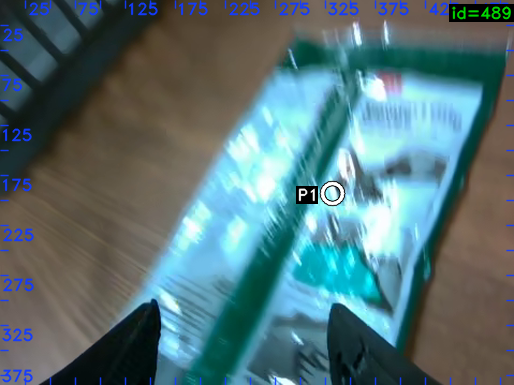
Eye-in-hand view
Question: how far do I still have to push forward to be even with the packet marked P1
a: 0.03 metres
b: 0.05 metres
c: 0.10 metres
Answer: c: 0.10 metres

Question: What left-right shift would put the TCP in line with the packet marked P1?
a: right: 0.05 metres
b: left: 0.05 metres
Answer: a: right: 0.05 metres

